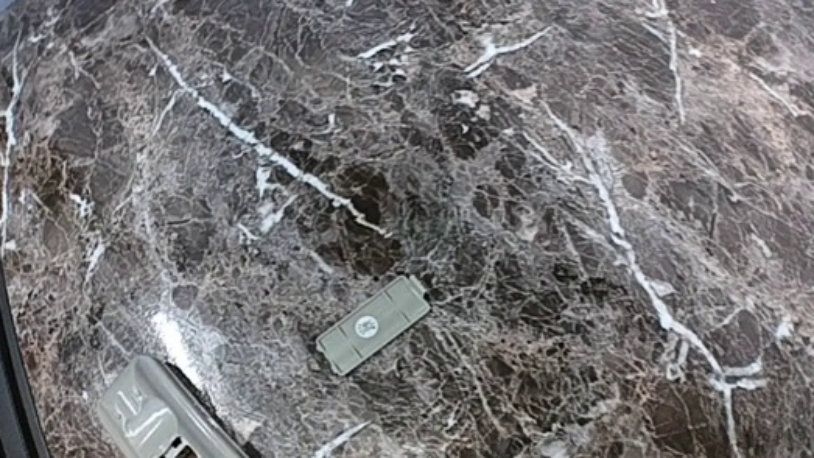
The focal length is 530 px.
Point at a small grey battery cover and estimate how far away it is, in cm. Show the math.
Position in the image: (397, 307)
Edge pixels: (328, 359), (423, 287)
Apparent size = √((423 - 328)² + (359 - 287)²) = 119 px
Actual size ≈ 5.9 cm
Distance from the camera = focal length × actual size / apparent size = 530 × 5.9 / 119 = 26.3 cm
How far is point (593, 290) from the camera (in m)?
0.25
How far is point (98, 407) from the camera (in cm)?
24.9
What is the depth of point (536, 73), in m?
0.31
